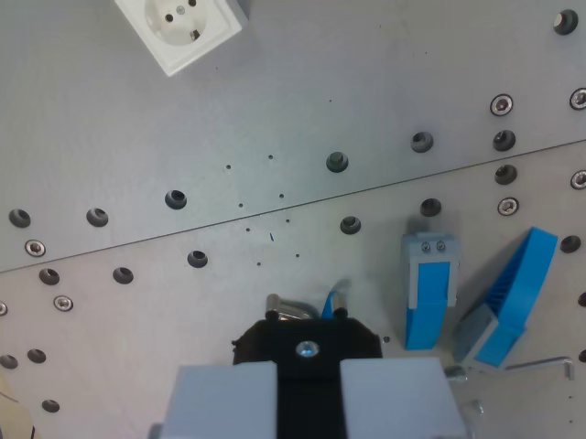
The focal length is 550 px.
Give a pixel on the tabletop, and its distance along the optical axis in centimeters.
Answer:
(137, 183), 46.4 centimeters

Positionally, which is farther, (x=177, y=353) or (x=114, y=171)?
(x=177, y=353)

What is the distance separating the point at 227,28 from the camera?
0.36 m

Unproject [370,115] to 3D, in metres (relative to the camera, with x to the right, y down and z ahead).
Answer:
(0.060, -0.092, 0.443)

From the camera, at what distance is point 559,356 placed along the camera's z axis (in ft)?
1.84

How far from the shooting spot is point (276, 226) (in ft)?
1.59

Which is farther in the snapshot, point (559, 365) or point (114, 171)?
point (559, 365)

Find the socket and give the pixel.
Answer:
(180, 27)

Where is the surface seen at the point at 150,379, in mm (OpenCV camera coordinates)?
(-144, 149, 561)

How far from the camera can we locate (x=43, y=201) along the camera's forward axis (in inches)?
18.51

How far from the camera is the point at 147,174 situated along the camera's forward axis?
0.46 m

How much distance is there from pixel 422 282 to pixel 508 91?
0.17m

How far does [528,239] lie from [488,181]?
0.07m

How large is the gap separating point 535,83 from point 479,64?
48 mm

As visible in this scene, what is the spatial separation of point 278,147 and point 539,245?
9.70 inches

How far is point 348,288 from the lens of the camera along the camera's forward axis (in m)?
0.52

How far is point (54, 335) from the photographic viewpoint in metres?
0.53

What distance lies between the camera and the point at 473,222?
49.0 centimetres

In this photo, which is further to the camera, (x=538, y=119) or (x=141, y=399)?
(x=141, y=399)
